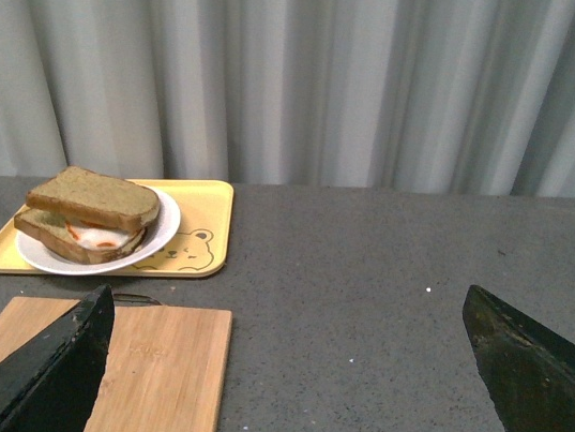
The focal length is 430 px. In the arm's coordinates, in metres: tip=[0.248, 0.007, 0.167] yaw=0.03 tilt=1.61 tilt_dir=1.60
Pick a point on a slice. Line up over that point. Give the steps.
Slice: at (107, 200)
Where the gripper would land: below the image
Offset right in the image: about -0.180 m
Offset up in the image: about 0.376 m
Image right, in the arm's axes = (cos(yaw), sin(yaw)) = (cos(0.03), sin(0.03)) = (1.000, 0.030)
Image up, in the arm's axes = (-sin(yaw), cos(yaw)) = (-0.030, 1.000)
Move = offset right * image right + offset up * image up = -0.180 * (1.000, 0.030) + 0.376 * (-0.030, 1.000) = (-0.191, 0.371) m
New position = tip + move = (0.248, 0.007) + (-0.191, 0.371) = (0.057, 0.378) m
Distance to move = sqrt((-0.191)^2 + 0.371^2) = 0.417 m
Lined up before the move (within 0.02 m)? 0.417 >= 0.02, so no
